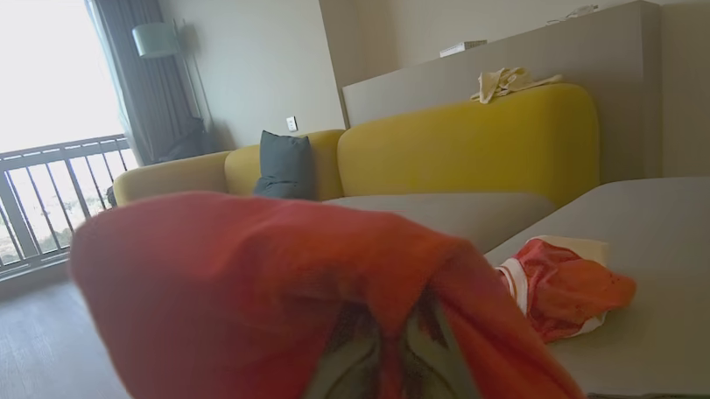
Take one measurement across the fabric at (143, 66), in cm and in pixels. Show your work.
Actual size ≈ 45.4 cm
Endpoints: (114, 76), (175, 57)
Size in the image = √((175 - 114)² + (76 - 57)²) = 64 px
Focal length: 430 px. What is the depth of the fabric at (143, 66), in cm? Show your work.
Distance from the camera = focal length · actual size / size in the image = 430 · 45.4 / 64 = 305.0 cm
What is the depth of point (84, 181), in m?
3.12
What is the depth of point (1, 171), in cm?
280.8
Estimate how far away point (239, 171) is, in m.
2.61
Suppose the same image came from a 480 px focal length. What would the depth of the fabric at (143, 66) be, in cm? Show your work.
Distance from the camera = focal length · actual size / size in the image = 480 · 45.4 / 64 = 340.5 cm
